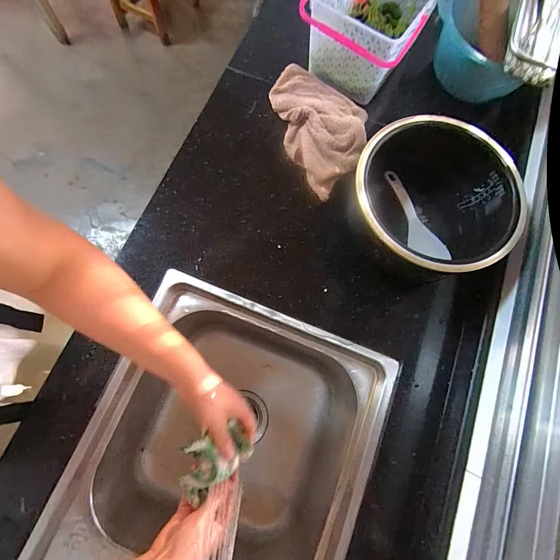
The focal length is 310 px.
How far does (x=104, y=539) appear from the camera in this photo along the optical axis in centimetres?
42.3

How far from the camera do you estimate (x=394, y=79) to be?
745mm

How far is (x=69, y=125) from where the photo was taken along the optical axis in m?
1.406

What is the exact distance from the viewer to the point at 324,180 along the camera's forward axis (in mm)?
546

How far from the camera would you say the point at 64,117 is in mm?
1405

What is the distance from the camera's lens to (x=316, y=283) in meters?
0.510

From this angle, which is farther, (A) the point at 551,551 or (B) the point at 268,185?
(B) the point at 268,185

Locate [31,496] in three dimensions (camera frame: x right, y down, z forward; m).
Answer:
(-0.334, 0.291, 0.417)

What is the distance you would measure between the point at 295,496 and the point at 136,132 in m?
1.620

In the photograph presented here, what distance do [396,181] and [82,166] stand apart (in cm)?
141.2

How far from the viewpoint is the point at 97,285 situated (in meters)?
0.336

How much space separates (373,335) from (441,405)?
0.151 metres

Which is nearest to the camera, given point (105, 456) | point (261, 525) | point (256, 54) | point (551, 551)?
point (551, 551)

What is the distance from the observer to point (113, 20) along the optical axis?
5.323ft

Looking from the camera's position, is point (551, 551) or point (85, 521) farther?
point (85, 521)

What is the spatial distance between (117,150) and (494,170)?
1.526m

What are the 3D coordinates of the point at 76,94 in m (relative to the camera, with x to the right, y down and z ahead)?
(-0.951, -0.867, 1.448)

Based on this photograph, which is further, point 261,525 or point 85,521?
point 261,525

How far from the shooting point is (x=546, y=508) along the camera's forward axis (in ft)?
1.008

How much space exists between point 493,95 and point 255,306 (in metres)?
0.598

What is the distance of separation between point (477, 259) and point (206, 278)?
0.393 metres

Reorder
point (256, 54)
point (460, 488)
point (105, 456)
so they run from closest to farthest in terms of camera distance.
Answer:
point (460, 488), point (105, 456), point (256, 54)

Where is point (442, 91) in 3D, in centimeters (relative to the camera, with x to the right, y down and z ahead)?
(33.1, -38.4, 63.1)
